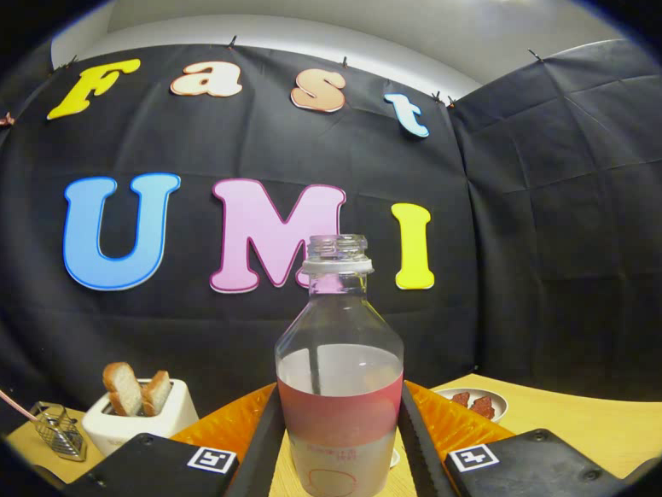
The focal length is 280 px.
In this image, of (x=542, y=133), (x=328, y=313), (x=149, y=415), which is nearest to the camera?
(x=328, y=313)

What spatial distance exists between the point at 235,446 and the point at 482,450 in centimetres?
8.5

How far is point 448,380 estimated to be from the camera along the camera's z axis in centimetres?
83.3

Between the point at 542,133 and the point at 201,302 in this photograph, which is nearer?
the point at 201,302

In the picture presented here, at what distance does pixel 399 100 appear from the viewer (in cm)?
109.3

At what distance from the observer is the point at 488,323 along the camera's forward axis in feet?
3.19

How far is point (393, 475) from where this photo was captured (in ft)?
0.89

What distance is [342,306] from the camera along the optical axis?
0.373 ft

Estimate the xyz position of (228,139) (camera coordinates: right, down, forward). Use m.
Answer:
(-0.272, -0.333, 0.654)

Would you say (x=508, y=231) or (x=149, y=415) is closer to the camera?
(x=149, y=415)

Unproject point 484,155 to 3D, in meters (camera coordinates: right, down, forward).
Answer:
(0.708, -0.519, 1.112)

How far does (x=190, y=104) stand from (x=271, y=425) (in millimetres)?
860

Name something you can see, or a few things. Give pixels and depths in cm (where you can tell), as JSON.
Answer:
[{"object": "white toaster", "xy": [138, 424], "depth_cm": 17.7}, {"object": "wire basket", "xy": [59, 430]}, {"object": "orange ribbed plate", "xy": [454, 426], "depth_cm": 8.0}]

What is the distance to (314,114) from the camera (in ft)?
2.69

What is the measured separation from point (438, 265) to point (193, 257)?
761mm

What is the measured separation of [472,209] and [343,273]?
119.9 cm

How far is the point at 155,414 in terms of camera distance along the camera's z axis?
211 mm

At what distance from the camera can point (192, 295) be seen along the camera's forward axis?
20.79 inches
